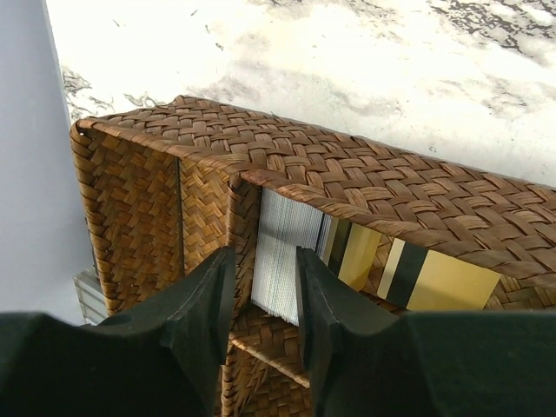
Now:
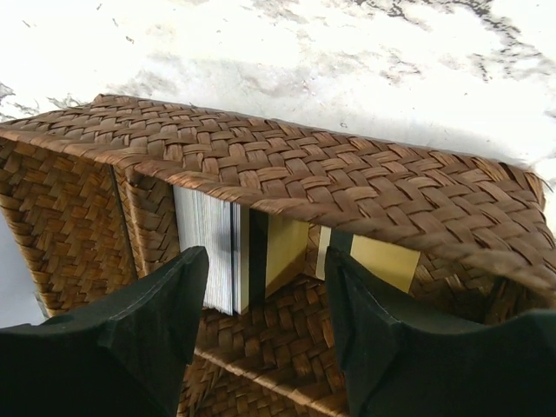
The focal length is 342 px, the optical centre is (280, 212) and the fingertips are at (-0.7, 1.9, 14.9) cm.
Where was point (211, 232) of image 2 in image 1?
[294, 243]
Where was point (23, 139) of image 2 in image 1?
[125, 136]
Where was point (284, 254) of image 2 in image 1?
[347, 271]
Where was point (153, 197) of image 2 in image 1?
[245, 203]
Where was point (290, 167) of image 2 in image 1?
[392, 188]
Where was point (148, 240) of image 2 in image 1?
[235, 245]
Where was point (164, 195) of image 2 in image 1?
[253, 202]
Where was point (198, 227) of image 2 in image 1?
[280, 236]
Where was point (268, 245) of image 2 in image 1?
[343, 261]
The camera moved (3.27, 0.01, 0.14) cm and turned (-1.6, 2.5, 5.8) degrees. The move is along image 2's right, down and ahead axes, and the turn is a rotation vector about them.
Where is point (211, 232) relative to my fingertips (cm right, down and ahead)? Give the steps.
Match in image 1: (294, 243)
Lens distortion: small
Corrected for the turn = (294, 243) rotated by (1.6, -2.5, -5.8) degrees = (282, 233)
Shift in x = 282 - 211 = 71 px
Pixels from centre = 282 - 280 = 2 px
Depth = (focal length * move right - pixels from centre * move ahead) / shift = (342 * 3.27 - 2 * 0.14) / 71 = (1118.34 - 0.28) / 71 = 1118.06 / 71 = 15.7 cm
Right of the camera = (x - centre x) * depth / focal length = (211 - 280) * 15.7 / 342 = -3.2 cm
Down from the camera = (y - centre y) * depth / focal length = (232 - 212) * 15.7 / 342 = 0.9 cm
Offset = (right, down, depth) - fingertips = (-3.2, 0.9, 15.7) - (-0.7, 1.9, 14.9) = (-2.5, -1.0, 0.8) cm
Between the fingers? maybe
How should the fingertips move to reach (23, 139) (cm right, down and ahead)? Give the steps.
Match in image 1: (125, 136)
Lens distortion: small
Corrected for the turn = (125, 136) rotated by (1.6, -2.5, -5.8) degrees = (98, 141)
Shift in x = 98 - 23 = 75 px
Pixels from centre = 98 - 280 = -182 px
Depth = (focal length * move right - pixels from centre * move ahead) / shift = (342 * 3.27 - (-182) * 0.14) / 75 = (1118.34 - (-25.48)) / 75 = 1143.82 / 75 = 15.3 cm
Right of the camera ~ -11.7 cm
Down from the camera ~ -3.3 cm
Offset = (right, down, depth) - fingertips = (-11.7, -3.3, 15.3) - (-0.7, 1.9, 14.9) = (-11.0, -5.2, 0.4) cm
Between the fingers? no
